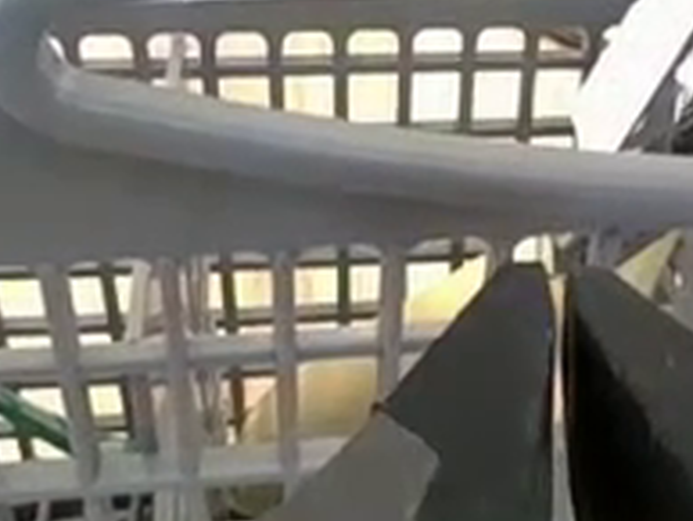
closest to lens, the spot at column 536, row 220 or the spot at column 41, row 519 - The spot at column 536, row 220
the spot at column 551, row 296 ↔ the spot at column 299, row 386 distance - 5.1 centimeters
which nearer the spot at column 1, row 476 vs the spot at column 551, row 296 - The spot at column 551, row 296
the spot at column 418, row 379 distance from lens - 8.1 centimeters
